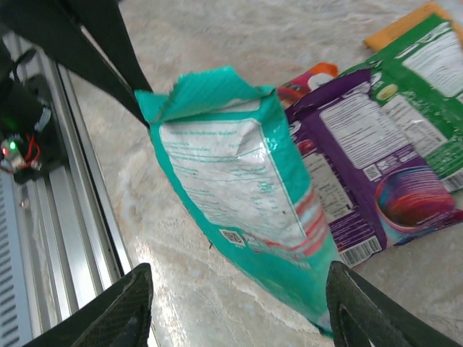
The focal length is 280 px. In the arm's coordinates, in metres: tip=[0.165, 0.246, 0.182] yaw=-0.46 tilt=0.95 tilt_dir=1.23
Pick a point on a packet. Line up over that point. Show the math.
Packet: at (239, 188)
Going straight down, the gripper lands at: (274, 305)
Offset right in the picture ≈ 0.002 m
Offset up in the picture ≈ 0.030 m
Picture right, in the arm's axes = (cos(yaw), sin(yaw)) = (cos(-0.46), sin(-0.46)) = (0.896, -0.444)
Picture up, in the arm's axes = (-sin(yaw), cos(yaw)) = (0.444, 0.896)
Move = offset right × picture right + offset up × picture up = 0.002 × (0.896, -0.444) + 0.030 × (0.444, 0.896) = (0.015, 0.026) m
Goal = tip + move = (0.165, 0.246) + (0.015, 0.026) = (0.180, 0.272) m
Length of the move = √(0.015² + 0.026²) = 0.030 m
Lined up before the move (within 0.02 m)? 0.030 ≥ 0.02, so no
